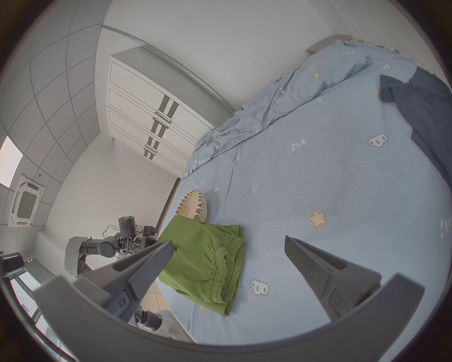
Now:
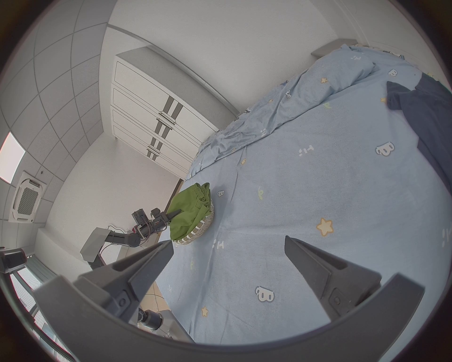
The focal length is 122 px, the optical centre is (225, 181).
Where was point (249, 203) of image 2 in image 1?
[243, 198]
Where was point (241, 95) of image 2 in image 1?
[236, 92]
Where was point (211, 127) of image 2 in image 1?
[207, 125]
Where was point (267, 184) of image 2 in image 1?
[261, 179]
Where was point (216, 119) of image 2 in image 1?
[212, 117]
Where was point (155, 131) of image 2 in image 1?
[151, 130]
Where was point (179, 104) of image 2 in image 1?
[174, 102]
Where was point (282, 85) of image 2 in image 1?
[276, 82]
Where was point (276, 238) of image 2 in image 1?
[270, 231]
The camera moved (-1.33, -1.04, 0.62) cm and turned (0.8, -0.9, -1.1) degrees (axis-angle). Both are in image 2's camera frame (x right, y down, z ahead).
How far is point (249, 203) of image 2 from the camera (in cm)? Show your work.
In image 1: (243, 198)
Lens distortion: small
With the camera's turn undone = (243, 198) rotated by (-0.8, 0.9, 1.1) degrees = (245, 200)
Shift in x = 245 - 249 = -4 px, too small to triangulate
Depth ≈ 41.6 cm
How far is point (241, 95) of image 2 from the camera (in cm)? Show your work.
In image 1: (236, 92)
Lens distortion: too large to triangulate
Depth ≈ 133.8 cm
